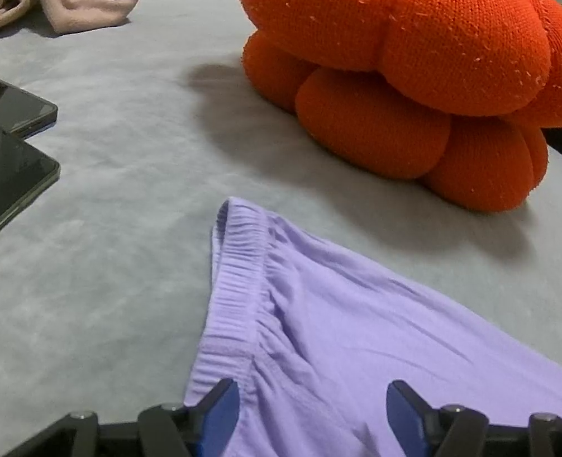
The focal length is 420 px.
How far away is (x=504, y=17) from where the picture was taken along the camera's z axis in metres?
0.218

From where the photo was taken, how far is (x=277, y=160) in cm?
33.4

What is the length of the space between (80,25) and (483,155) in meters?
0.515

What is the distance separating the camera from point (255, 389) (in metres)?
0.166

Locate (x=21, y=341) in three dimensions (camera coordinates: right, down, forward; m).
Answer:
(-0.117, 0.045, 0.154)

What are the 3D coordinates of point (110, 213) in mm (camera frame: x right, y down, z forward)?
(-100, -11, 232)

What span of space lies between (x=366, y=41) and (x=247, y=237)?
6.31 inches

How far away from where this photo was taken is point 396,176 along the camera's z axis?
1.201 ft

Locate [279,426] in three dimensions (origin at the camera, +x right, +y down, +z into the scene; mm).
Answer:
(-1, 80, 155)

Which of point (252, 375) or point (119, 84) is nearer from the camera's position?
point (252, 375)

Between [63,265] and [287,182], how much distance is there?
174 millimetres

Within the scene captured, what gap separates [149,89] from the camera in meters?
0.374

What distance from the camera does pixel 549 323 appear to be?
0.941ft

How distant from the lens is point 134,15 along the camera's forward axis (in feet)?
1.907

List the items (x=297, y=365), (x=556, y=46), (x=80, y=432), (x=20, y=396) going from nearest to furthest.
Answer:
(x=80, y=432) < (x=20, y=396) < (x=297, y=365) < (x=556, y=46)

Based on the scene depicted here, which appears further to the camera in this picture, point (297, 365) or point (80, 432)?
point (297, 365)

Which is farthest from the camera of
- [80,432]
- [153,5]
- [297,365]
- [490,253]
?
[153,5]

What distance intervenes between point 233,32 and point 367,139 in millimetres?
389

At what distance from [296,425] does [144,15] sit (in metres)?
0.653

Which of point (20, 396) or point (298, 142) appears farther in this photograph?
point (298, 142)

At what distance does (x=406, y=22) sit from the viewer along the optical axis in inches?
9.37

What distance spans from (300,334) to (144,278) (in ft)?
0.274

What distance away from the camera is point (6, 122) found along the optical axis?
0.864ft
